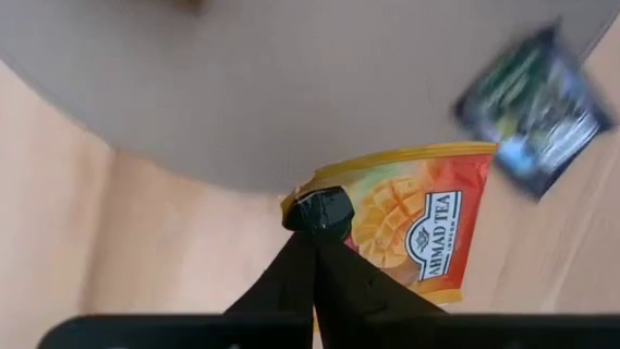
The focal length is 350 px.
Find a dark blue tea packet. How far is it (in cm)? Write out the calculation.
Position in the image: (529, 109)
Opposite edges: (495, 62), (580, 151)
Apparent span = sqrt((580 - 495)**2 + (151 - 62)**2) = 123 px
Physical span ~ 6.8 cm
Distance from the camera = focal length * physical span / apparent span = 350 * 6.8 / 123 = 19.3 cm
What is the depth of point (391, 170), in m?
0.110
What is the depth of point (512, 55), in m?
0.182
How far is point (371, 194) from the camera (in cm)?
11.1
